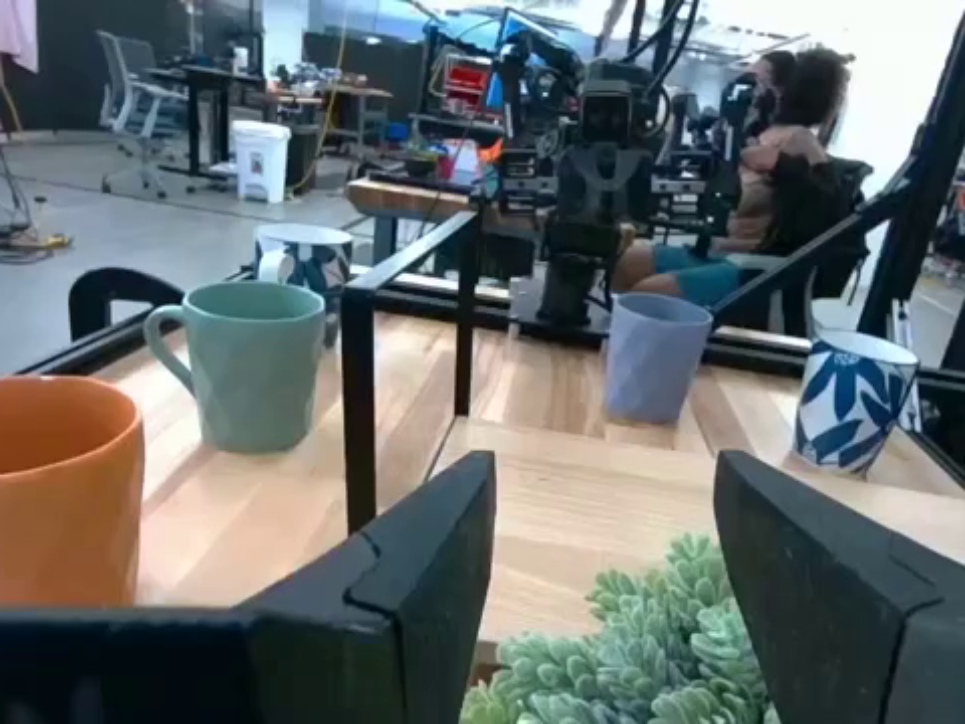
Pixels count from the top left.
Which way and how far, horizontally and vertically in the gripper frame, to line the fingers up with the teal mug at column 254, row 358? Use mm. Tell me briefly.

Shift 200 mm left and 78 mm down.

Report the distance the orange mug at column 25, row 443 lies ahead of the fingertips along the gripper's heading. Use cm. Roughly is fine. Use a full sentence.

Looking down the gripper's axis, the fingertips are behind the orange mug at column 25, row 443 by 16 cm.

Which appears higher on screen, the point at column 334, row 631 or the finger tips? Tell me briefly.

The finger tips are higher in the shot.

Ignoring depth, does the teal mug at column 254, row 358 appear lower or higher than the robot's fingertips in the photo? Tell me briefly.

The teal mug at column 254, row 358 is higher in the photo.

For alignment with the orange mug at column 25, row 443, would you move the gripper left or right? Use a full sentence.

From the hand's current position, the orange mug at column 25, row 443 is to the left.

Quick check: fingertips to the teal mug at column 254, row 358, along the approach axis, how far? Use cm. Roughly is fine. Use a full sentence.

The along-axis distance from the fingertips to the teal mug at column 254, row 358 works out to 29 cm.

